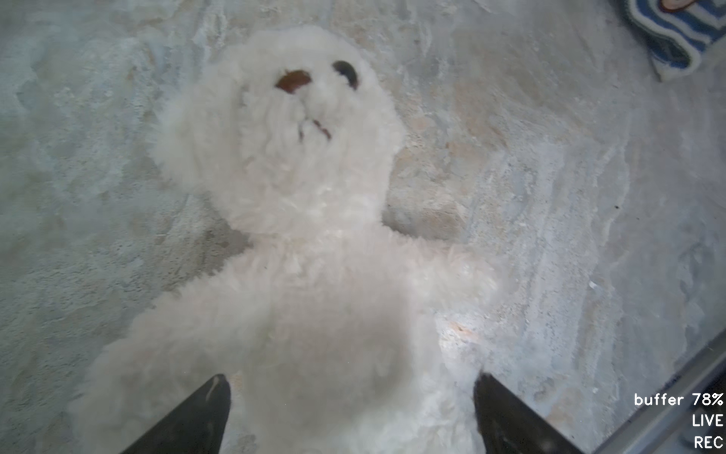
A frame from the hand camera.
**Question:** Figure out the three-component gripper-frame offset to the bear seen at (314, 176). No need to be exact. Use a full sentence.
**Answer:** The TCP reaches the bear seen at (314, 176) after a tool-frame translation of 1 centimeter left, 6 centimeters up and 5 centimeters forward.

